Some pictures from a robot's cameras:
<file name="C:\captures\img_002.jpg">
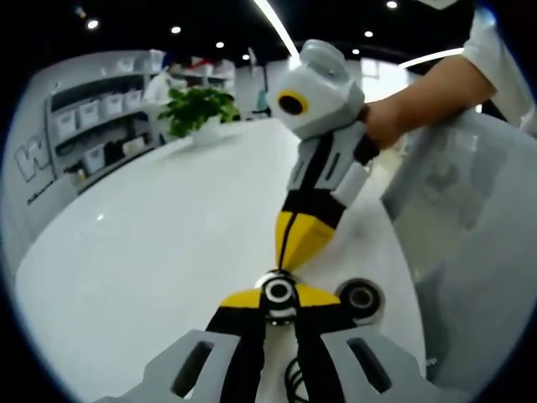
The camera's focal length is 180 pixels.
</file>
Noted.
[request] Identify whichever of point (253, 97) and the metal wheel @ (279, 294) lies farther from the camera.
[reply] point (253, 97)
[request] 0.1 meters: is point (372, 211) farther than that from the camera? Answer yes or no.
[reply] Yes
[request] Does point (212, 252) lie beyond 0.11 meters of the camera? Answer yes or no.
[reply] Yes
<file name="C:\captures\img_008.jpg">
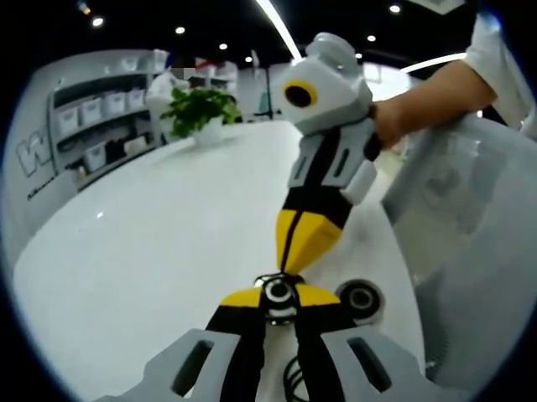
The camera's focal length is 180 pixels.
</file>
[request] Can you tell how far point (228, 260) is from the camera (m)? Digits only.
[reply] 0.18
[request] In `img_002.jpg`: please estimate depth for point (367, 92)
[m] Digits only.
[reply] 3.55
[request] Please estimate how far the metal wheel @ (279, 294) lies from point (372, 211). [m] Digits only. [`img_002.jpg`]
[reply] 0.18
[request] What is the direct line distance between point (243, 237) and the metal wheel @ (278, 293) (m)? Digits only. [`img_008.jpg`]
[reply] 0.10
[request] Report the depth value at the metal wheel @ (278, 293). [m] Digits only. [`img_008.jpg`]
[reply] 0.12
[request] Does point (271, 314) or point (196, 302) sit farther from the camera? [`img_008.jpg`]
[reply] point (196, 302)
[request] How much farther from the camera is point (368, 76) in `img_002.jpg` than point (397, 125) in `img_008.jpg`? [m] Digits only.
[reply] 3.19
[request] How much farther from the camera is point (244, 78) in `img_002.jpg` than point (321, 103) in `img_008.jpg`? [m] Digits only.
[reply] 3.82
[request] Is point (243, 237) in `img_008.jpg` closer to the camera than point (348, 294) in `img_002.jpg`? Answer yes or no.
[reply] No
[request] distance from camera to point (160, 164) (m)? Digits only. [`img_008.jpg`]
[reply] 0.58
